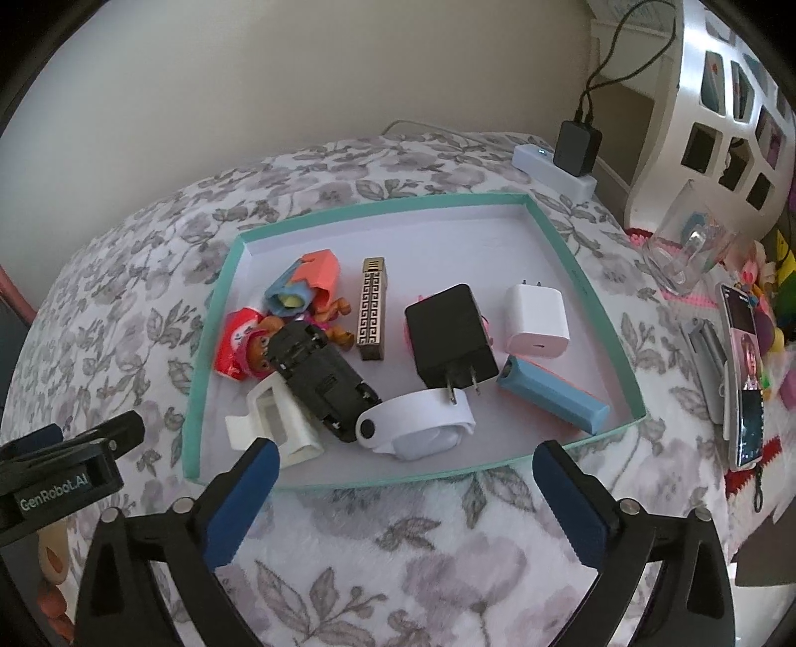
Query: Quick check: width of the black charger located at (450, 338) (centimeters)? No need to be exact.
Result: Roughly 4 cm.
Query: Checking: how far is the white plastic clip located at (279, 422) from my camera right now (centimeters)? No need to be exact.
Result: Roughly 17 cm.
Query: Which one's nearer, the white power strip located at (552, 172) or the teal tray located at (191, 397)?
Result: The teal tray.
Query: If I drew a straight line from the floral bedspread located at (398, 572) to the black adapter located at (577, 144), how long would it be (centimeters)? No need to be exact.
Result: Roughly 43 cm.
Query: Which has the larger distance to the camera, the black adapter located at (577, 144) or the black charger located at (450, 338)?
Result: The black adapter.
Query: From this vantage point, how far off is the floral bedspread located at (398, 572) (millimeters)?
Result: Roughly 140 mm.
